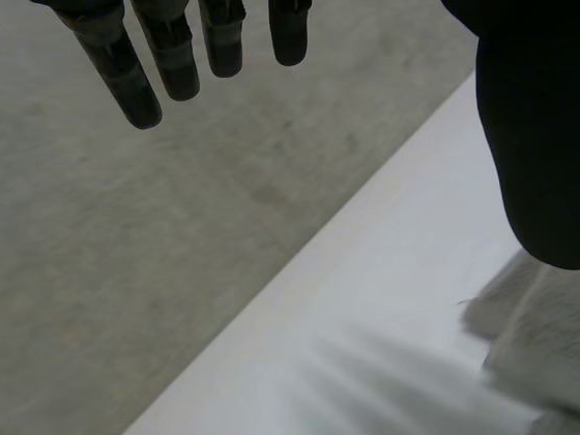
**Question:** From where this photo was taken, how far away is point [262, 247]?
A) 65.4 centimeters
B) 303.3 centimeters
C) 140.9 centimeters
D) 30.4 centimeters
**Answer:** A

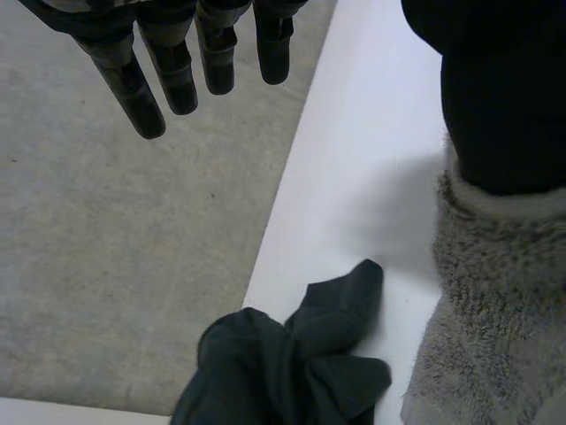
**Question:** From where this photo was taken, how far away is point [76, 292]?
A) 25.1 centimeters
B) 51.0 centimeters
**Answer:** B

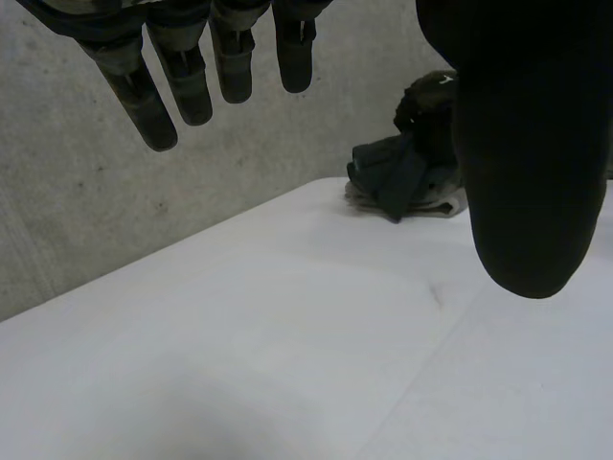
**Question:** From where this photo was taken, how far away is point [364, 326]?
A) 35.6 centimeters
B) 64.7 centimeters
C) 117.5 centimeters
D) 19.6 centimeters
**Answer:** A

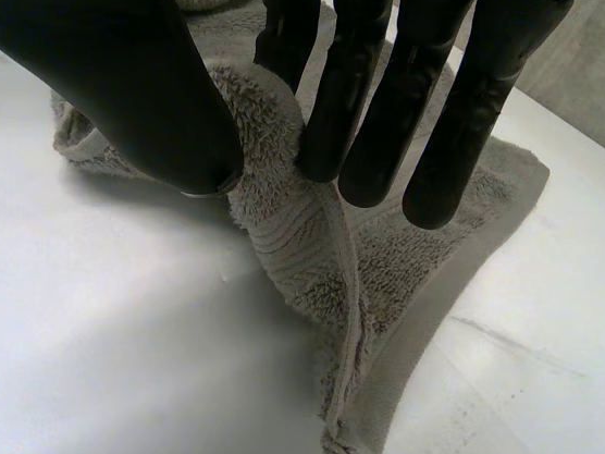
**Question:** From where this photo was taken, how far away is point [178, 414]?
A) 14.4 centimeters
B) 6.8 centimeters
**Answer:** A

